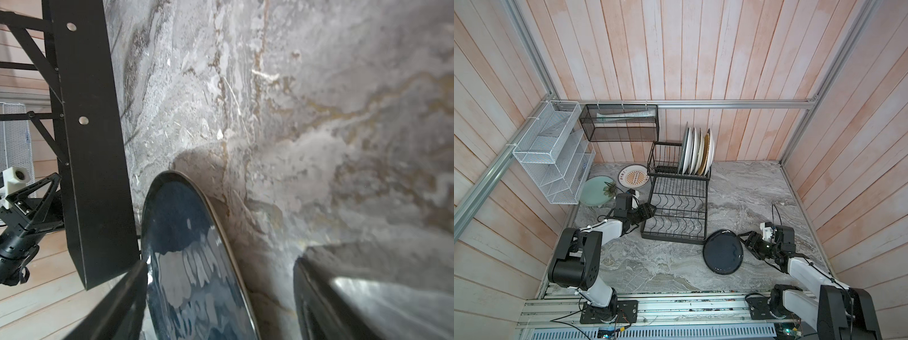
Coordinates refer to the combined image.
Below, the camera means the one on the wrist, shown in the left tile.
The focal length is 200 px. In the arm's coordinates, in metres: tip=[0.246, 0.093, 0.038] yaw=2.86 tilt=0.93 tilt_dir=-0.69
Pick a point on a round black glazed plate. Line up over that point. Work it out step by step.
Round black glazed plate: pixel (192, 259)
Where the gripper would land: (260, 246)
Offset right in the picture ≈ -0.052 m
Offset up in the picture ≈ -0.029 m
Picture right, in the arm's axes = (cos(yaw), sin(yaw)) = (cos(2.86), sin(2.86)) = (-0.961, 0.278)
Picture up, in the arm's axes = (-sin(yaw), cos(yaw)) = (-0.278, -0.961)
Move = offset right × picture right + offset up × picture up = -0.052 × (-0.961, 0.278) + (-0.029) × (-0.278, -0.961) = (0.058, 0.013) m
New position = tip + move = (0.246, 0.093) + (0.058, 0.013) = (0.304, 0.106) m
Length of the move = √(0.058² + 0.013²) = 0.059 m
Lined up already (within 0.02 m)? 0.059 ≥ 0.02, so no
